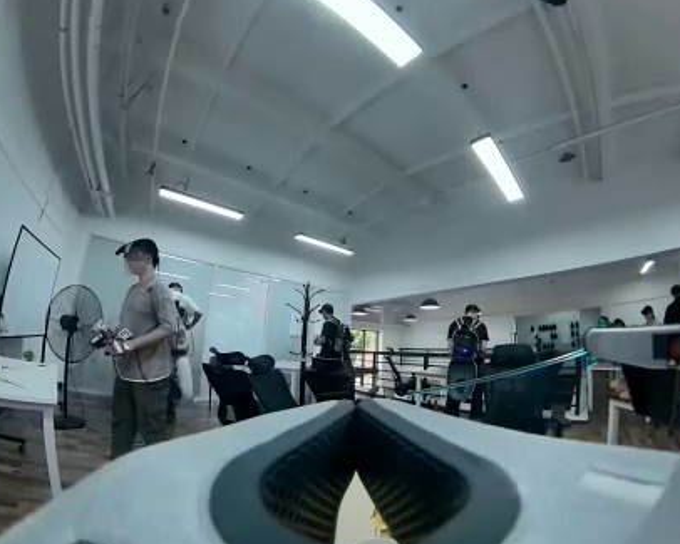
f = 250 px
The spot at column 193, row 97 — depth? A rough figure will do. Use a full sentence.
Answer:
Relative to the camera, the spot at column 193, row 97 sits at a depth of 2.5 metres.
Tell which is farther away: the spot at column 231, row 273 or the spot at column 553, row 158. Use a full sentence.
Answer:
Comparing the spot at column 231, row 273 with the spot at column 553, row 158, the object at greater depth is the spot at column 231, row 273.
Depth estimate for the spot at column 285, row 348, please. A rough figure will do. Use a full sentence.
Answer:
The spot at column 285, row 348 is at a depth of 4.9 metres.
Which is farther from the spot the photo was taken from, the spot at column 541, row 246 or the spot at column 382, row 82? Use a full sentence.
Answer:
Of the spot at column 541, row 246 and the spot at column 382, row 82, the one sitting further away is the spot at column 541, row 246.
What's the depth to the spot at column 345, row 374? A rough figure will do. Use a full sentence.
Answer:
The spot at column 345, row 374 is at a depth of 2.1 metres.
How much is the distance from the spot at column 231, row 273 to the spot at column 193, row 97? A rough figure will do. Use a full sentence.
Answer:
The distance separating the spot at column 231, row 273 and the spot at column 193, row 97 is roughly 3.0 metres.
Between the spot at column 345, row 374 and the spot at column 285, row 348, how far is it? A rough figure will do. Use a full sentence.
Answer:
The distance from the spot at column 285, row 348 to the spot at column 345, row 374 is 3.1 metres.
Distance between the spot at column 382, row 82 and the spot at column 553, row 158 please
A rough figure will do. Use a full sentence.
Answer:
Between the spot at column 382, row 82 and the spot at column 553, row 158, the distance is 2.7 metres.
